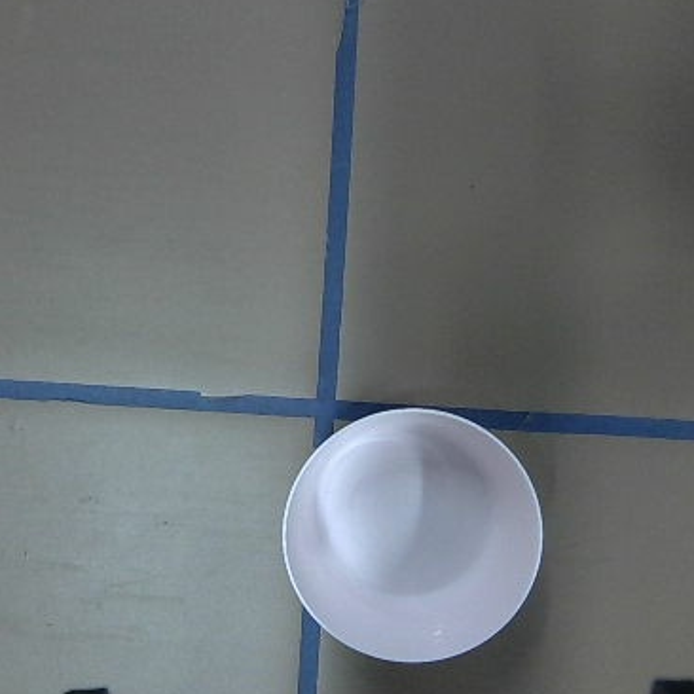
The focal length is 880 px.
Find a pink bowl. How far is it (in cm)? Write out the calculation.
Position in the image: (410, 533)
Opposite edges: (283, 535), (543, 535)
Apparent size = 543 - 283 = 260 px
True size ≈ 12.1 cm
Depth = focal length * true size / apparent size = 880 * 12.1 / 260 = 41.0 cm
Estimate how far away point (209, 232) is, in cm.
44.0
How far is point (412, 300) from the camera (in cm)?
43.9
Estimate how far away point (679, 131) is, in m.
0.424
